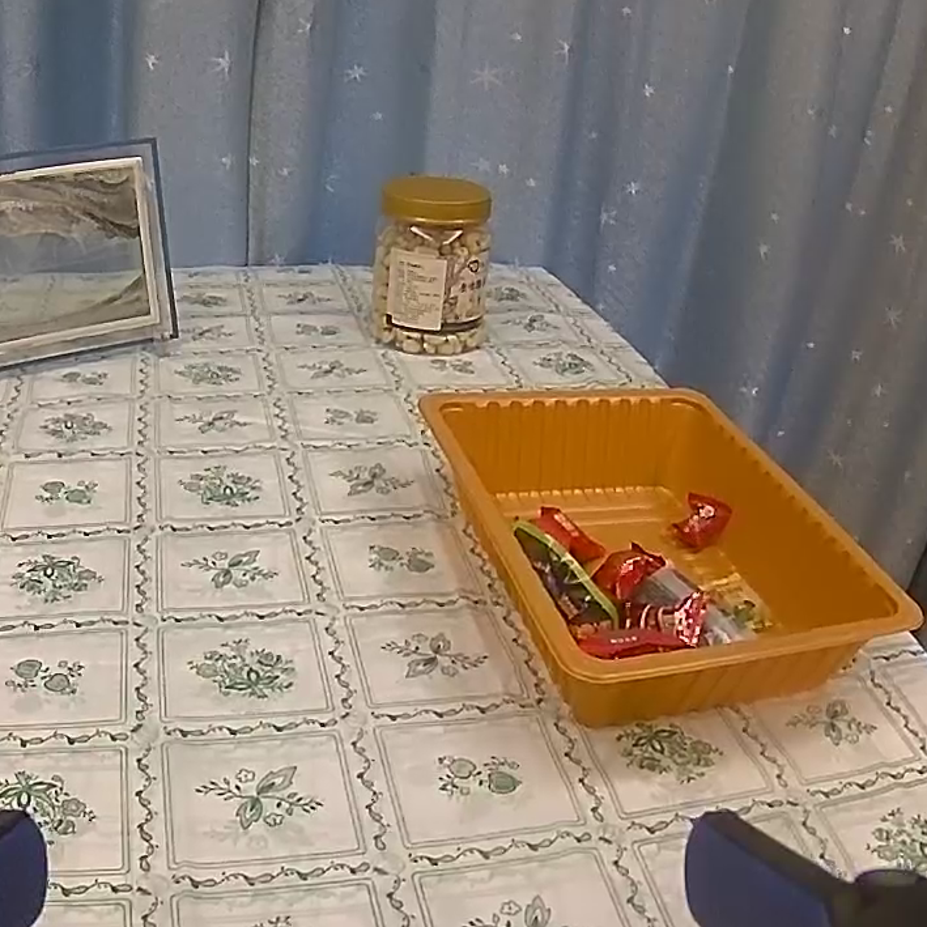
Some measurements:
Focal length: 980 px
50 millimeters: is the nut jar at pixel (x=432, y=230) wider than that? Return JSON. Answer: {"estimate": true}
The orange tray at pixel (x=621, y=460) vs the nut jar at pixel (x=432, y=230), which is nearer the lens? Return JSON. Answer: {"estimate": "orange tray"}
